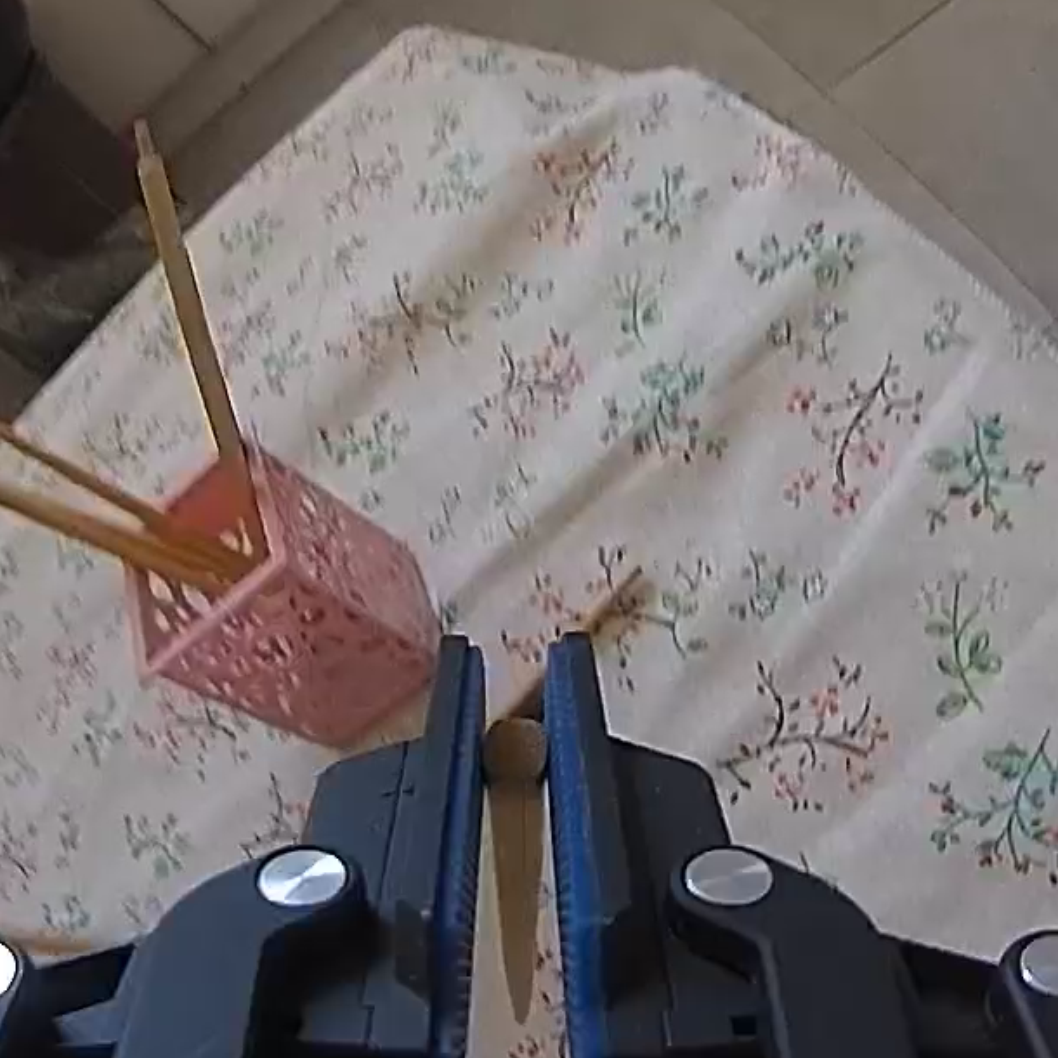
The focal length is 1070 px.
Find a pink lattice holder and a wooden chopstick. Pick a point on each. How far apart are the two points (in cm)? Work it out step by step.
Pink lattice holder: at (326, 637), depth ≈ 37.2 cm
Wooden chopstick: at (134, 550), depth ≈ 38.6 cm
Offset across the image ≈ 8.2 cm
Depth offset = 38.6 − 37.2 = 1.4 cm
Distance = √(offset across the image² + depth offset²) = √(8.2² + 1.4²) = 8.3 cm
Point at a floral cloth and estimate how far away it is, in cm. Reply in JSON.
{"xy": [972, 659], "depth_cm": 30.0}
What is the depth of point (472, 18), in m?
1.146
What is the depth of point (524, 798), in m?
0.123
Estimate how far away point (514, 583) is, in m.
0.408
